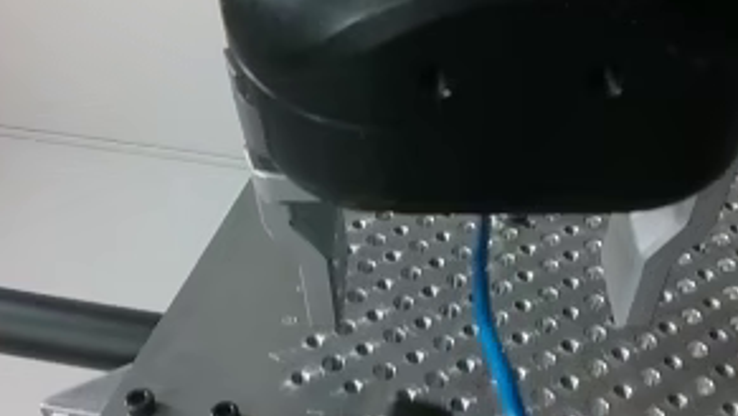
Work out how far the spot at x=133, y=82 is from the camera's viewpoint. about 157.3 centimetres
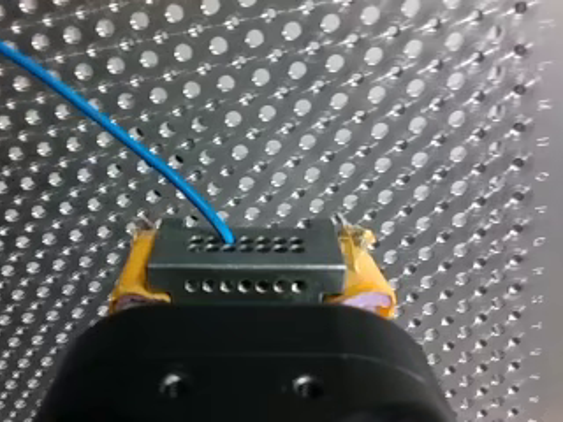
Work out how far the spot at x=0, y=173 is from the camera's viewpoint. about 33.0 centimetres
